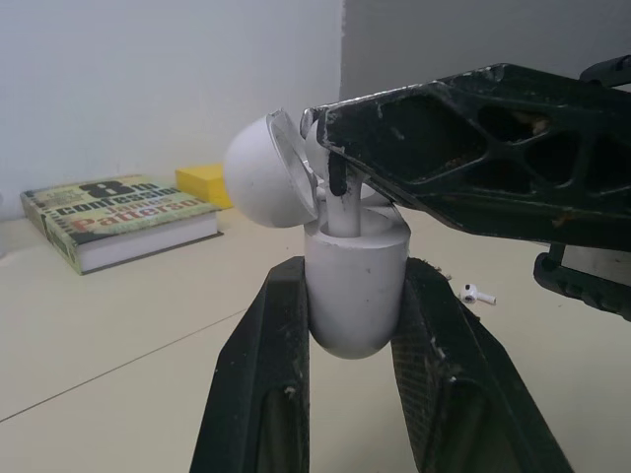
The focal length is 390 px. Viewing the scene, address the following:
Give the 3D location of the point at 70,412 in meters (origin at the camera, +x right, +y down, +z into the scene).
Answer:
(-0.142, 0.101, 0.220)

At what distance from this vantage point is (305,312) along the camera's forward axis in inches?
2.82

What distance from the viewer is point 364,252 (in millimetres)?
70

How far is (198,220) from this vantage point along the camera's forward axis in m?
0.46

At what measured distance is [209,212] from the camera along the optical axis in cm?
46.8

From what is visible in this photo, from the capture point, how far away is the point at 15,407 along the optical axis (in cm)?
22.2

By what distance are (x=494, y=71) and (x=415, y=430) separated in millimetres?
62

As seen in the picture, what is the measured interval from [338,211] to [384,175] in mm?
13

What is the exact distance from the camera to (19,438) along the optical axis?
204mm

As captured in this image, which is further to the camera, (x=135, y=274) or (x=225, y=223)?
(x=225, y=223)

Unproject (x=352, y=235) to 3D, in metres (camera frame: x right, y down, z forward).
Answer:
(0.007, 0.000, 0.073)

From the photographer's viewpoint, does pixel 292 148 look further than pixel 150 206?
No

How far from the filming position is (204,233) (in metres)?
0.47

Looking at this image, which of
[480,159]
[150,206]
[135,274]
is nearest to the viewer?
[480,159]

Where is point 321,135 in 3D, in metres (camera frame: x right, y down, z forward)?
(0.001, -0.016, 0.062)

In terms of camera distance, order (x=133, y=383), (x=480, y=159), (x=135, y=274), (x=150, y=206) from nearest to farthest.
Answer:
(x=480, y=159)
(x=133, y=383)
(x=135, y=274)
(x=150, y=206)

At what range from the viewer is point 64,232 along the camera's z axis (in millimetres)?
394

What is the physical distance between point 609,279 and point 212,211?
43.2cm

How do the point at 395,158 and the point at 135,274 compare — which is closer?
the point at 395,158

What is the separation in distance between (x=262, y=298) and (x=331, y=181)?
0.03 metres

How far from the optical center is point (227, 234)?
486 millimetres

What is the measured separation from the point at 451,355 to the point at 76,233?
1.393ft

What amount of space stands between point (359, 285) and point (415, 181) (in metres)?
0.02
